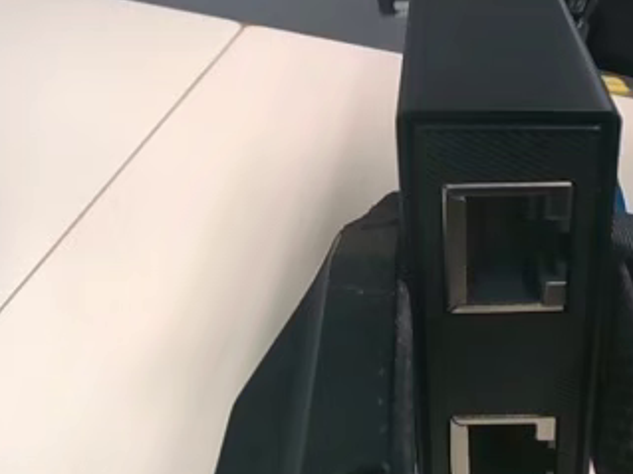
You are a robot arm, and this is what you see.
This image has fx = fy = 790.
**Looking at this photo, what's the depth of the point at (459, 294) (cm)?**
7.8 centimetres, roughly.

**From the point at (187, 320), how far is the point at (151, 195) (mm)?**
Straight line: 107 millimetres.

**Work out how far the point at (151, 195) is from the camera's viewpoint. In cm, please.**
The camera is 48.8 centimetres from the point at (151, 195).

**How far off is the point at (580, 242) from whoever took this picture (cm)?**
Estimated at 7.3 centimetres.

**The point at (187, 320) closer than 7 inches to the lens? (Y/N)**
N.

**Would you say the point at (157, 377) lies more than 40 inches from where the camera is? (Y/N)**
N.

